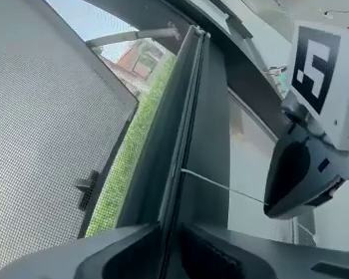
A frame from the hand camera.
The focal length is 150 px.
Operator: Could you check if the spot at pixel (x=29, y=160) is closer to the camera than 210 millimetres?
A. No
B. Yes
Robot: A
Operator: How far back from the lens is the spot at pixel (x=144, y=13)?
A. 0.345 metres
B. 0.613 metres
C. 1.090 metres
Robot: A
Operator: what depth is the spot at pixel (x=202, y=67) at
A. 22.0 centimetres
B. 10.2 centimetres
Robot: A
